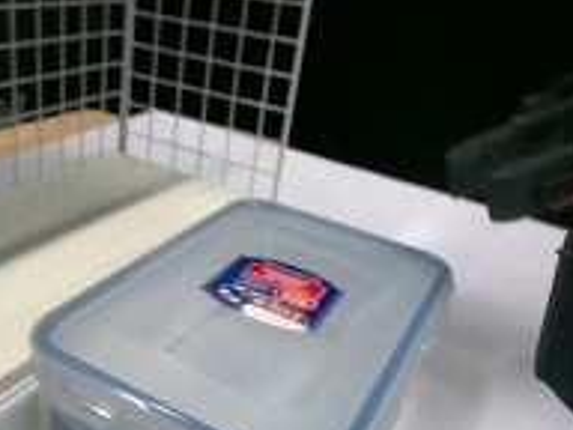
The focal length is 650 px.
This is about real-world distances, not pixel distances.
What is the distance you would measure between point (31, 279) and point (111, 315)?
13.3 centimetres

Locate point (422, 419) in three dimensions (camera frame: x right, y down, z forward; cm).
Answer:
(6.5, 10.1, 33.4)

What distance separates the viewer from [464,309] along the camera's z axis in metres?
0.450

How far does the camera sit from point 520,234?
59.6cm

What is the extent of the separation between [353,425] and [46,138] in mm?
465

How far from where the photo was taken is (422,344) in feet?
0.922

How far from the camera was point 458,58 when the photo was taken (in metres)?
0.943

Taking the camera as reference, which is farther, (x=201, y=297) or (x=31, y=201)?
(x=31, y=201)

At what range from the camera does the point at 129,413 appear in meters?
0.203

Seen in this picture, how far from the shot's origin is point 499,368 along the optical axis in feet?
1.279

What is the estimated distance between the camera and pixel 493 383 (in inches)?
14.81

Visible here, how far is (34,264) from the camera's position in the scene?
1.207 feet

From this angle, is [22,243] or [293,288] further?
[22,243]

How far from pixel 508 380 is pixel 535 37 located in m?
0.663

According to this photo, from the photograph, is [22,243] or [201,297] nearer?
[201,297]

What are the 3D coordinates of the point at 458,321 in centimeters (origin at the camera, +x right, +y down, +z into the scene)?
(10.6, 6.8, 43.5)

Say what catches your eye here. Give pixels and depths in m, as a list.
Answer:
- box (255, 353): 0.238 m

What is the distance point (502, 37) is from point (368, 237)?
66.4 cm
